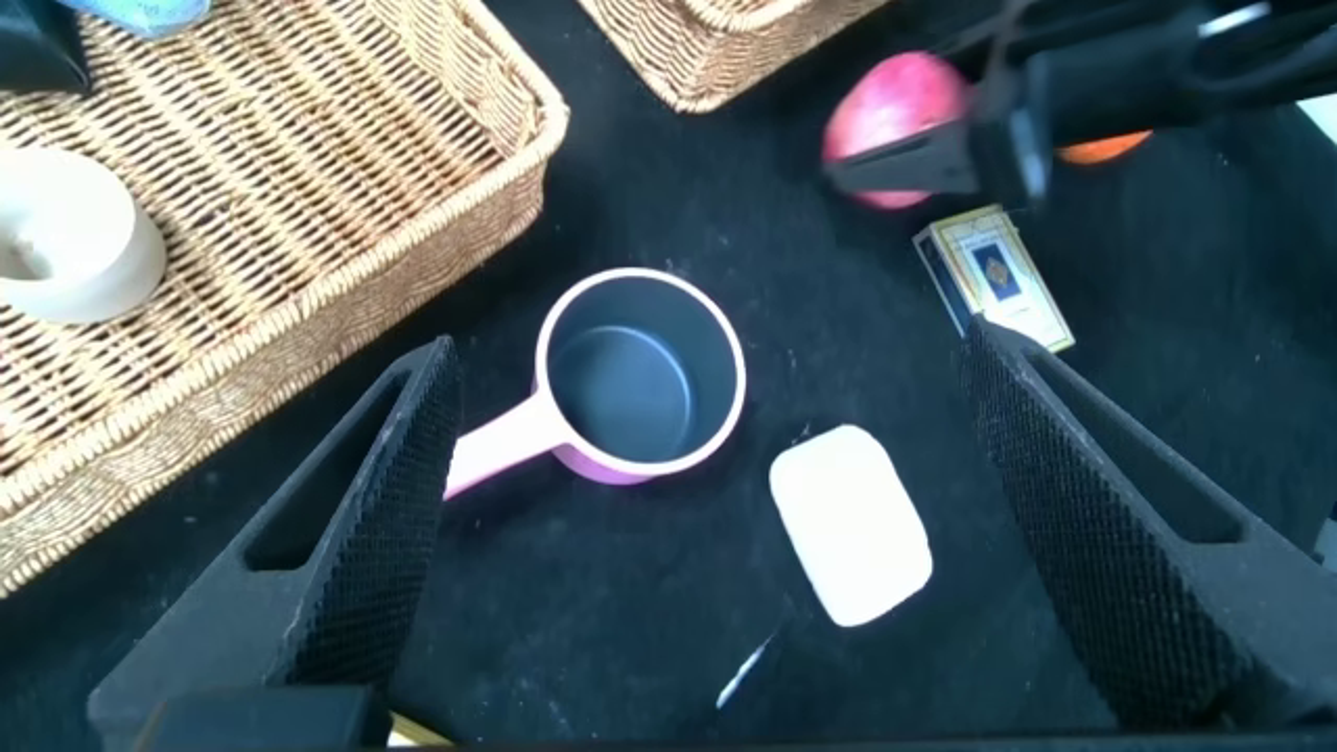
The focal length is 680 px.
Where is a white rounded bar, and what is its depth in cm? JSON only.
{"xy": [853, 523], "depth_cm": 31.5}
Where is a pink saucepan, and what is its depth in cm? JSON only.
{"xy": [627, 381], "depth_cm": 32.0}
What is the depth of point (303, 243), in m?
0.30
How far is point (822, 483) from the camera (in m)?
0.32
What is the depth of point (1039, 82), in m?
0.27
